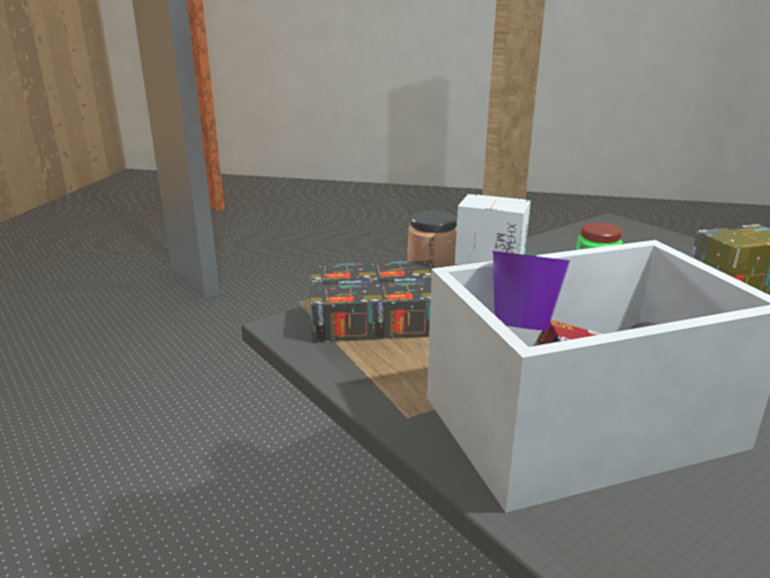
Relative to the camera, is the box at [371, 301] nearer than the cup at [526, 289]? no
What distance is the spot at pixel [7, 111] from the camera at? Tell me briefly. The spot at pixel [7, 111] sits about 354.2 cm away.
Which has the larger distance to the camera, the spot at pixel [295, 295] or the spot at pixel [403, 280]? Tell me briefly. That would be the spot at pixel [295, 295].
